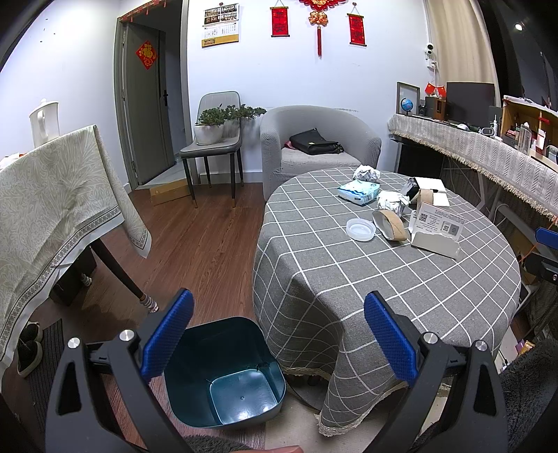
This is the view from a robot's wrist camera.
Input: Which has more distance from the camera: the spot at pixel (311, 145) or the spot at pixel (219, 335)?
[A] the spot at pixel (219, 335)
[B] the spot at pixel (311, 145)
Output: [B] the spot at pixel (311, 145)
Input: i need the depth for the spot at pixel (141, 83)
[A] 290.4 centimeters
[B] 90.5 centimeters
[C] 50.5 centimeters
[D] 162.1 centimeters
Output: [D] 162.1 centimeters
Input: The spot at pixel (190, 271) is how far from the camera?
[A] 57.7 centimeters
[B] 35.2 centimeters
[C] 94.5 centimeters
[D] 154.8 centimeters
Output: [C] 94.5 centimeters
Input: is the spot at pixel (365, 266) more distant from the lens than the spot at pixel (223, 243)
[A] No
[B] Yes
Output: [A] No
